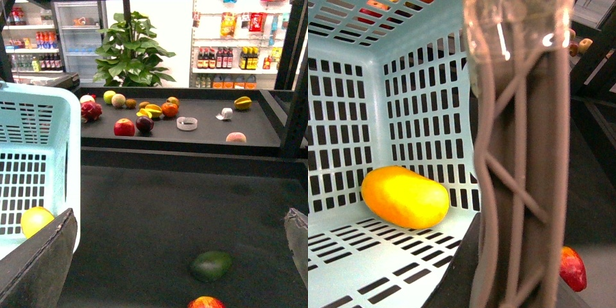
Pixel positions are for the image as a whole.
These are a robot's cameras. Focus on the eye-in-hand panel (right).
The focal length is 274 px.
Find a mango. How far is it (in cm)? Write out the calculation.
Location: (406, 198)
Edges: (363, 180), (445, 216)
Apparent size = √((445 - 363)² + (216 - 180)²) = 90 px
Actual size ≈ 10.0 cm
Depth = focal length · actual size / apparent size = 274 · 10.0 / 90 = 30.4 cm
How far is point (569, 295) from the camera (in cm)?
6.7
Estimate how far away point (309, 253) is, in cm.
24.5
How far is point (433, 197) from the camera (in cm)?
28.8
